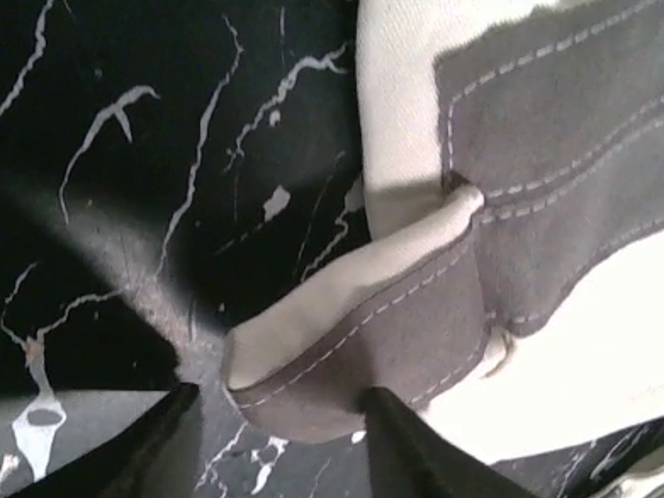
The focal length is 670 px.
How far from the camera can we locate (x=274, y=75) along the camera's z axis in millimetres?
125

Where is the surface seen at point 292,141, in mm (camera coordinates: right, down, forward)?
(-8, -21, 135)

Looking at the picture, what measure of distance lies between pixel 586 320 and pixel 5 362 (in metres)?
0.161

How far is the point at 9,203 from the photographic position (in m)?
0.109

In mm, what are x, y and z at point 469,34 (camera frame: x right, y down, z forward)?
(26, -40, 131)

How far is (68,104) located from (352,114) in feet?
0.187

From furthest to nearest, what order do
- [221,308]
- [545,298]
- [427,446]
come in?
1. [545,298]
2. [221,308]
3. [427,446]

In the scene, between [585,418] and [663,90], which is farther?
[585,418]

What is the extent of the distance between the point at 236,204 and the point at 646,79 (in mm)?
106

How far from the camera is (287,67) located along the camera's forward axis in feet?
0.414

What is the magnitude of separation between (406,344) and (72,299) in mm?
72

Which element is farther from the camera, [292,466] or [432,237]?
[292,466]

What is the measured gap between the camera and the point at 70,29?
102 millimetres

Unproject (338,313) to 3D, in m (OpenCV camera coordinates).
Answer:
(0.001, 0.013, 0.136)

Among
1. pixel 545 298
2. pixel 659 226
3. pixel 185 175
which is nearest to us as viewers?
pixel 185 175

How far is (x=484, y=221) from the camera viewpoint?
0.155 meters

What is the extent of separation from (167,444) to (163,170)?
50 mm

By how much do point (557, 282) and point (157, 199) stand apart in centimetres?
10.7

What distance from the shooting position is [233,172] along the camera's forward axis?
130 millimetres

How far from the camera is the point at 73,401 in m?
0.135

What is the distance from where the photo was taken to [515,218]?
158 millimetres

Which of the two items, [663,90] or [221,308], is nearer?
[221,308]

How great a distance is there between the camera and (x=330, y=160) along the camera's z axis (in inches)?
5.60
